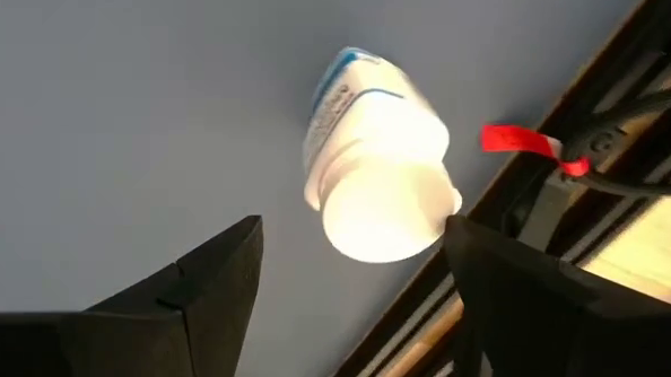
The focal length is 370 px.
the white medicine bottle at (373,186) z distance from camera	10 cm
